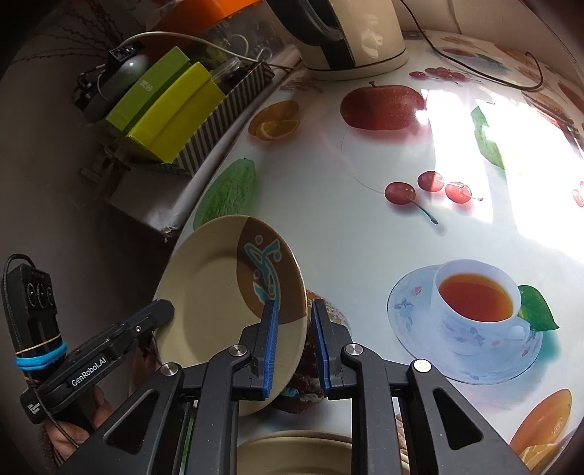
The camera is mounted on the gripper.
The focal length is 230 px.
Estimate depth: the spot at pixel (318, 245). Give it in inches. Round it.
6

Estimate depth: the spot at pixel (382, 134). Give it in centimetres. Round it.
15

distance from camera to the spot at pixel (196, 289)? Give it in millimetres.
174

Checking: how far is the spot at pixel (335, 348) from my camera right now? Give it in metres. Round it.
0.08

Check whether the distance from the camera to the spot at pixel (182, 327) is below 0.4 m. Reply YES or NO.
YES

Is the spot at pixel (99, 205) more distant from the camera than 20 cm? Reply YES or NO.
YES

